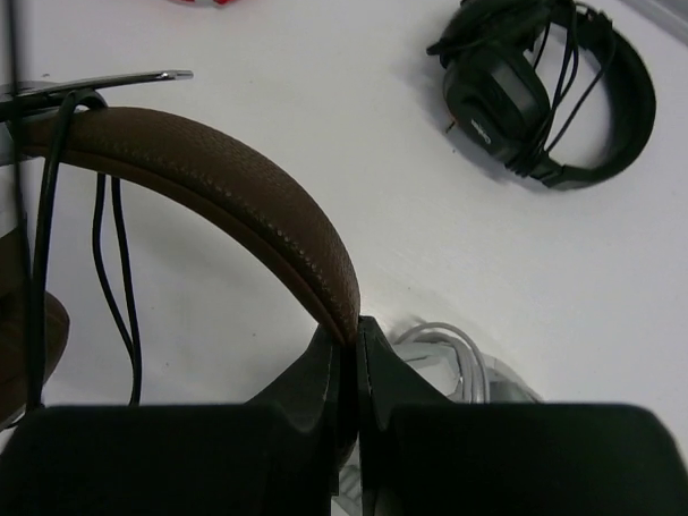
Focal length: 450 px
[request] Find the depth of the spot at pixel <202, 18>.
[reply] Roughly 380 mm.
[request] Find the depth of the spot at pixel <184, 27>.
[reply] Roughly 378 mm.
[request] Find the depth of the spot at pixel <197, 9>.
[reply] Roughly 381 mm.
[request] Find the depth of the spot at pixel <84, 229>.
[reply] Roughly 346 mm.
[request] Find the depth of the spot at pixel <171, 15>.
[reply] Roughly 378 mm.
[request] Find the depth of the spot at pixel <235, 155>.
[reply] Roughly 112 mm.
